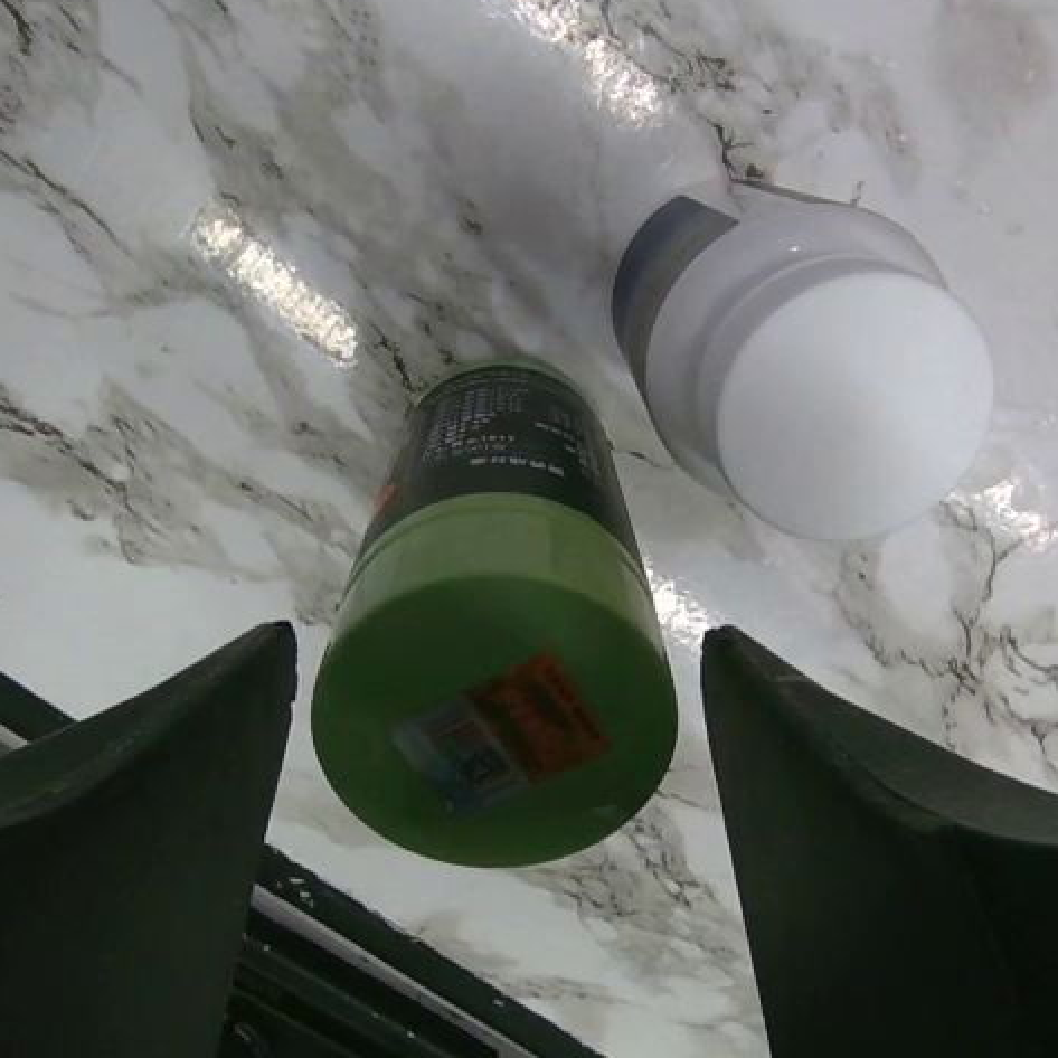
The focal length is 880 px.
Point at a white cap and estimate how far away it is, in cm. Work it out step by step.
Pixel: (857, 388)
Opposite edges: (722, 471), (983, 341)
Size in pixels = sqrt((983 - 722)^2 + (471 - 341)^2) = 292 px
Real size: about 3.8 cm
Distance from the camera = focal length * real size / size in pixels = 880 * 3.8 / 292 = 11.5 cm
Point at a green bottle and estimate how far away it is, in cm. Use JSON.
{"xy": [495, 712], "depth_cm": 11.5}
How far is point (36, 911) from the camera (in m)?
0.074
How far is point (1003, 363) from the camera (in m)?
0.206
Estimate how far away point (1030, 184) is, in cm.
18.9
